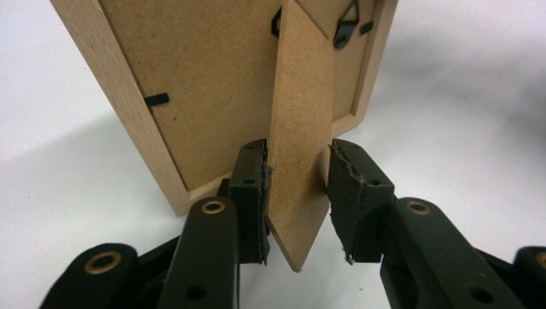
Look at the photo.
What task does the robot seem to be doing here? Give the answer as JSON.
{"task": "handling the stand leg on the back of a picture frame"}
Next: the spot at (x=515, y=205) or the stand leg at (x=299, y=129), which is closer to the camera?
The stand leg at (x=299, y=129)
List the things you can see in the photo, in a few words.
Picture frame back, stand leg, hanger, black gripper, white surface
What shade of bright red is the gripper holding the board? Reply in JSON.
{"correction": "The gripper is not red", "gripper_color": "black"}
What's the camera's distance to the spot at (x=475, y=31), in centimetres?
~24.8 cm
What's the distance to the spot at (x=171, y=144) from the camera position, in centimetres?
~10.0 cm
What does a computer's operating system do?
It manages the computer's hardware and lets other programs run on it.
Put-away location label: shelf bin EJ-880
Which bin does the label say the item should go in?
Bin EJ-880
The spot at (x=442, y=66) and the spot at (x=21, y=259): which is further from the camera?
The spot at (x=442, y=66)
